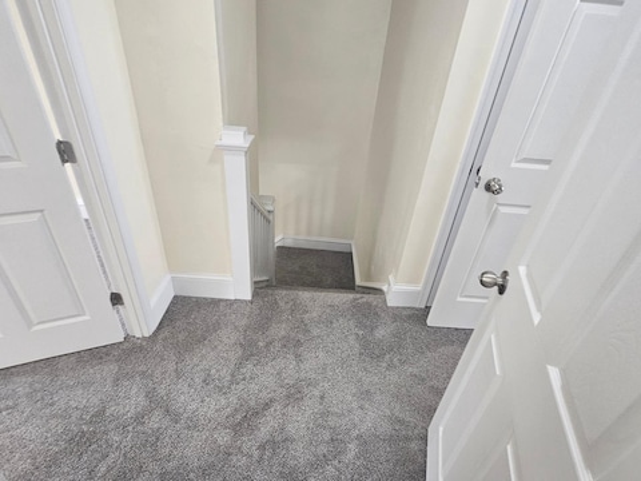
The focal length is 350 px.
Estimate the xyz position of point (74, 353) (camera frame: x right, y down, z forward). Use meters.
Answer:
(-1.16, 0.53, 1.63)

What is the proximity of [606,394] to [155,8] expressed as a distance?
1694mm

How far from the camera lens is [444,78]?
1.51 m

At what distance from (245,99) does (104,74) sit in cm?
111

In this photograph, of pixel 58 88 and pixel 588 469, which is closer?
pixel 588 469

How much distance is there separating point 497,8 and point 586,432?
1427mm

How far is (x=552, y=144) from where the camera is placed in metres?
1.44

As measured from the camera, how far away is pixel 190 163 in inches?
64.1

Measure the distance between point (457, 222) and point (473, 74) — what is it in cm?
69

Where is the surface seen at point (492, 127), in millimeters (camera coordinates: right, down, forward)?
(752, -495, 1521)

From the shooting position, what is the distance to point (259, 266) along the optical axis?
264cm

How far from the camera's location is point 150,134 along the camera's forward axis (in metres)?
1.55

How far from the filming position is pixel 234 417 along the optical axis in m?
1.44

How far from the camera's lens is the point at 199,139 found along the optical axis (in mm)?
1564

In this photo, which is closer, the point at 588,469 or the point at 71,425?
the point at 588,469

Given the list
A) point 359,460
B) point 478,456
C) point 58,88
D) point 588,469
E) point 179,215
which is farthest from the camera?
point 179,215

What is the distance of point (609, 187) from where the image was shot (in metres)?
0.57

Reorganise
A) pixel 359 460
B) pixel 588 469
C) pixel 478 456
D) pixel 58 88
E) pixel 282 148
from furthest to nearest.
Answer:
pixel 282 148
pixel 359 460
pixel 58 88
pixel 478 456
pixel 588 469

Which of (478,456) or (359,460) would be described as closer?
(478,456)

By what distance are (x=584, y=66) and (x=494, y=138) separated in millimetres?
361

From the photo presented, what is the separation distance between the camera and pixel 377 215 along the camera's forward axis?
3.12m

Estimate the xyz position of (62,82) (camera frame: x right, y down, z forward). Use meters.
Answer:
(-0.84, -0.52, 1.13)

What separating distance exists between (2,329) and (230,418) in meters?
1.02
